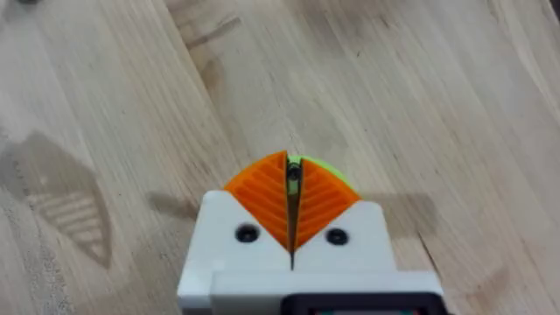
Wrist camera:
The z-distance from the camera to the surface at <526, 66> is 9.9 in.
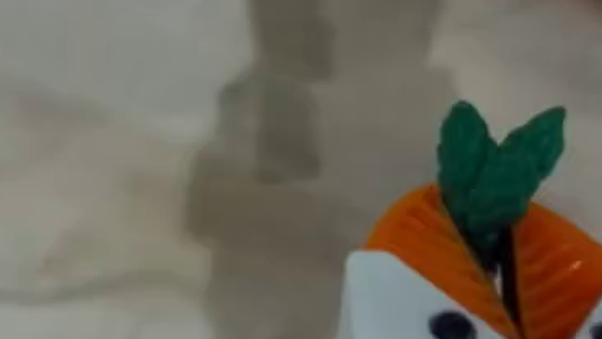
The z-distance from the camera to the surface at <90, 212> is 10.8 in.
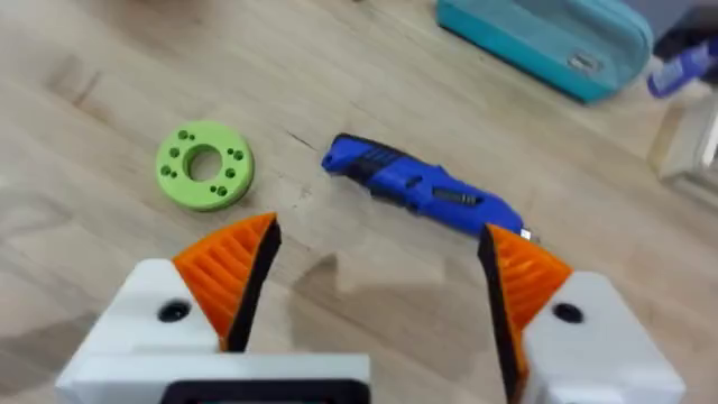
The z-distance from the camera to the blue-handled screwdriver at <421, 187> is 15.3 in.
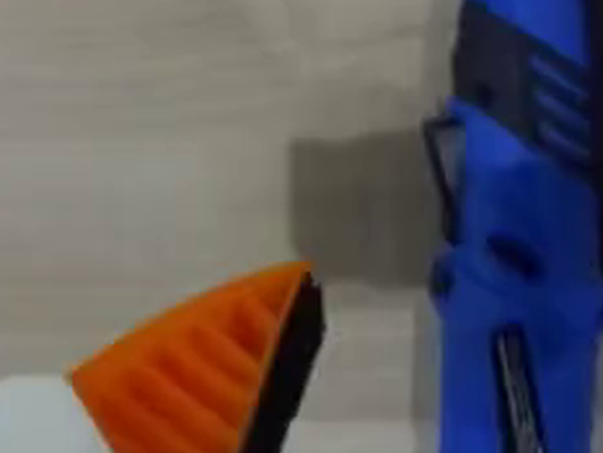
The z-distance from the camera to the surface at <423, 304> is 11.9 in.
